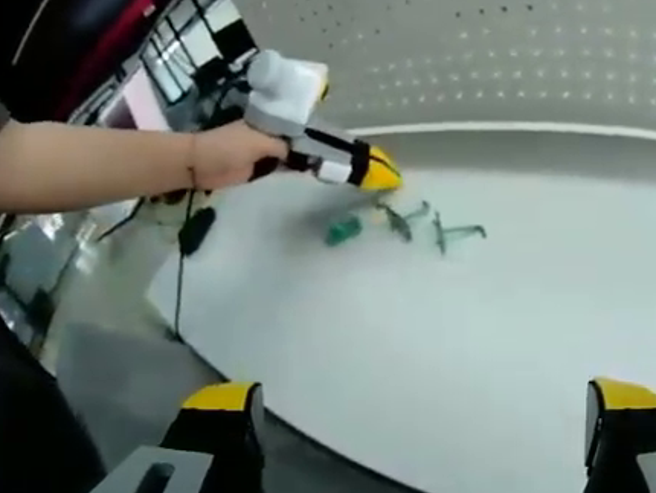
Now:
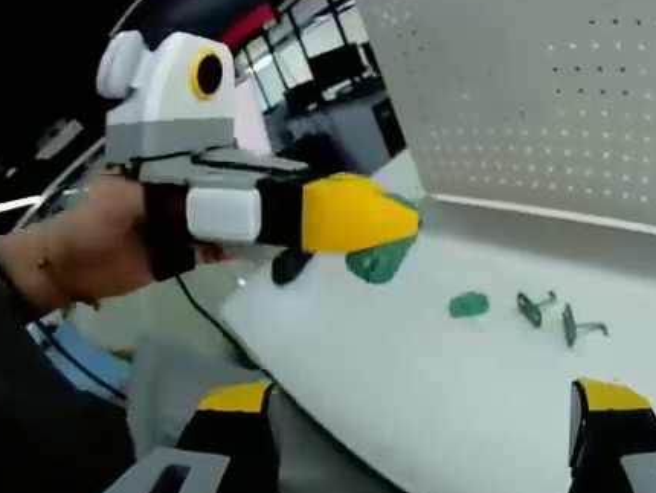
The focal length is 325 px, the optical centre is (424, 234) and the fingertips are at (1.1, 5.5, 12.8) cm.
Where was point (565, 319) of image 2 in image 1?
[434, 226]
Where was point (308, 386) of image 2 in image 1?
[217, 345]
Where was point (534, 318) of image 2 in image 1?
[405, 231]
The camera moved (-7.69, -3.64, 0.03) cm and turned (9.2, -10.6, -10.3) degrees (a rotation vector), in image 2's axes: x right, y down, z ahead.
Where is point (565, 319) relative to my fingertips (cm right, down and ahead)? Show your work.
Same point in image 1: (434, 226)
Lens distortion: too large to triangulate
Depth ≈ 29.1 cm
Right of the camera ≈ 13.9 cm
Down from the camera ≈ 8.4 cm
From the fingertips = (right, down, depth) - fingertips = (13.9, 8.4, 29.1) - (1.1, 5.5, 12.8) = (12.8, 2.9, 16.3) cm
Between the fingers? no
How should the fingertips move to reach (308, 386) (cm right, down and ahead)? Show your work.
Same point in image 1: (217, 345)
Lens distortion: too large to triangulate
Depth ≈ 32.4 cm
Right of the camera ≈ -13.1 cm
Down from the camera ≈ 17.3 cm
From the fingertips = (right, down, depth) - fingertips = (-13.1, 17.3, 32.4) - (1.1, 5.5, 12.8) = (-14.2, 11.8, 19.6) cm
Between the fingers? no
